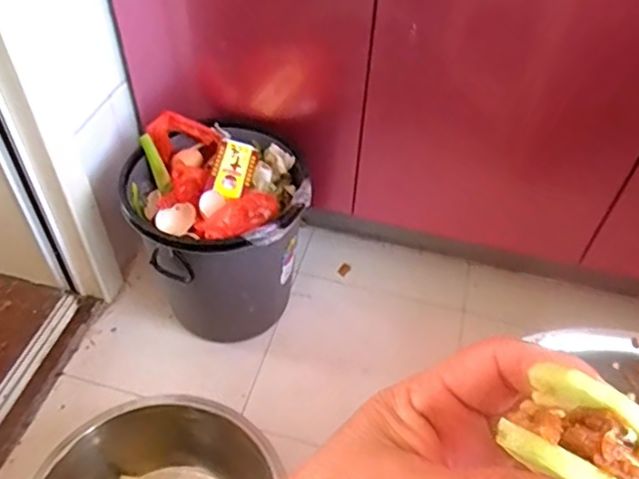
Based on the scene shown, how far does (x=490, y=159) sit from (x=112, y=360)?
2.981 feet

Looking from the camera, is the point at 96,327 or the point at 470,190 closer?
the point at 96,327

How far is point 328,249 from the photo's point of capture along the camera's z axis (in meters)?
1.108

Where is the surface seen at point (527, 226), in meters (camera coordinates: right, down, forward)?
(0.477, -0.030, 1.346)

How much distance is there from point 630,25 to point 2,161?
3.585ft

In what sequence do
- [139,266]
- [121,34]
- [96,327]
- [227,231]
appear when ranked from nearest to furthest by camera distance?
[227,231], [121,34], [96,327], [139,266]

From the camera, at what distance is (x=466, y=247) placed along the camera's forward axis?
111.5 cm

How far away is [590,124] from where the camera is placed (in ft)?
3.934

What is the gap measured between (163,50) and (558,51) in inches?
29.66

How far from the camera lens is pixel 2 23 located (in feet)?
2.126

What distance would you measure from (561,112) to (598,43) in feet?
0.479

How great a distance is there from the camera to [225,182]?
832mm

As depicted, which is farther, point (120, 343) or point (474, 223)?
point (474, 223)

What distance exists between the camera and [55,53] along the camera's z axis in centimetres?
77.5

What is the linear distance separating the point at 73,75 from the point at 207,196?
10.30 inches

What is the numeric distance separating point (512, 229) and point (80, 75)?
0.975m

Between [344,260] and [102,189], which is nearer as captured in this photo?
[102,189]

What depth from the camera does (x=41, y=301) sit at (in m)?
1.014

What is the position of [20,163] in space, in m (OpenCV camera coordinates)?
(-0.425, -0.108, 0.834)

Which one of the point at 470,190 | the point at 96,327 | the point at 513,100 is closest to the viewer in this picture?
the point at 96,327

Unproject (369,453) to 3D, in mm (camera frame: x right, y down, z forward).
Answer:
(16, 67, 184)

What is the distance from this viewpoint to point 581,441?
0.147 m

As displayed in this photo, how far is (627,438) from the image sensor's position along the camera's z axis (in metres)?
0.149
